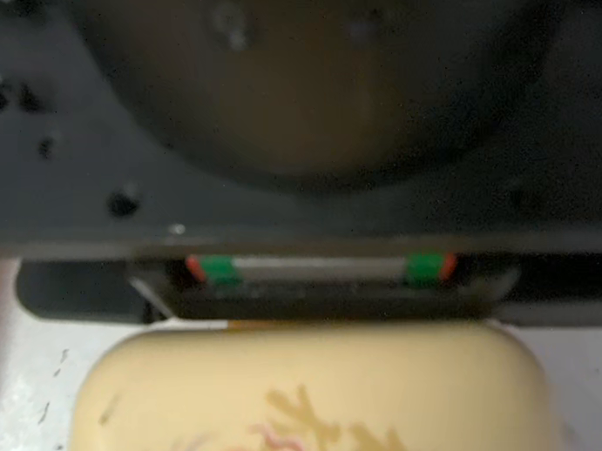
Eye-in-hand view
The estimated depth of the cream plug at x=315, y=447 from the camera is 62 mm.
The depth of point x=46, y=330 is 163 mm.
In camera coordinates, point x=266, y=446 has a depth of 62 mm.
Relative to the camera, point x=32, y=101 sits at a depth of 68 mm.
